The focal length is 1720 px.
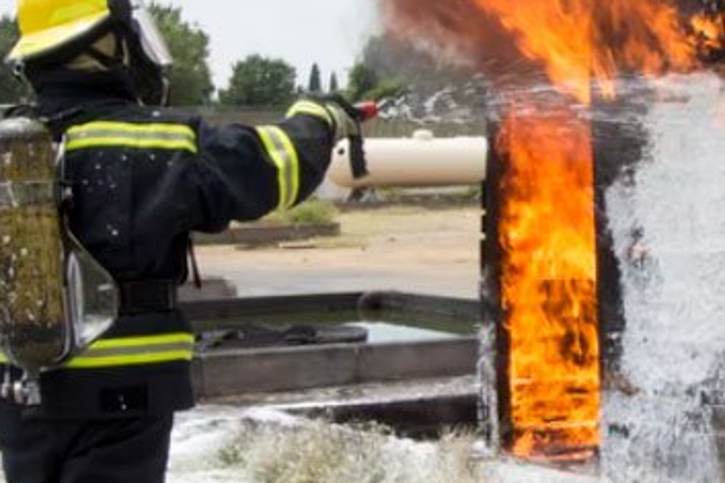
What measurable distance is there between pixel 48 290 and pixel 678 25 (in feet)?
10.8

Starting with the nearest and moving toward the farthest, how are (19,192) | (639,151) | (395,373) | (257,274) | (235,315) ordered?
(19,192)
(639,151)
(395,373)
(235,315)
(257,274)

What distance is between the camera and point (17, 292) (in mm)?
3718

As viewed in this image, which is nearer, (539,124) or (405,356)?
(539,124)

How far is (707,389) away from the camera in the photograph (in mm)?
6120

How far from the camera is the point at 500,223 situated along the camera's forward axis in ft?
23.6

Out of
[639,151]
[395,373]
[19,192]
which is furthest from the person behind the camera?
[395,373]

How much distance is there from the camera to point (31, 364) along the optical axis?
12.2 feet

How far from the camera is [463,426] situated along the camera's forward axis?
8.60m

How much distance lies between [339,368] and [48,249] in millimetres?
7454

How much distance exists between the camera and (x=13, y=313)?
3721mm

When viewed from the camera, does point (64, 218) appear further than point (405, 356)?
No

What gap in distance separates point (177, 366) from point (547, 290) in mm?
3503

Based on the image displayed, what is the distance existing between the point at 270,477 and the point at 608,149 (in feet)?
6.65

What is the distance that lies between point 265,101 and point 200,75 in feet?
12.7

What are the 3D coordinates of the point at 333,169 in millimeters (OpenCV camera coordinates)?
(-101, -253, 6039)

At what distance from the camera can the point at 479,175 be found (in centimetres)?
703

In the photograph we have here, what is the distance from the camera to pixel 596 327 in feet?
22.8

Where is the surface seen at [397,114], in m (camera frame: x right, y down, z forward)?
(0.15, -0.55, 7.45)

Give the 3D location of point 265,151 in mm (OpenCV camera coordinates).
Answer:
(-219, -205, 3894)

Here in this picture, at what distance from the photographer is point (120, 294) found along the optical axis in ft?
12.5

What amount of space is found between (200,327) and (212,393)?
3.56 metres

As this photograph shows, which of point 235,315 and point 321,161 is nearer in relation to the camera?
point 321,161
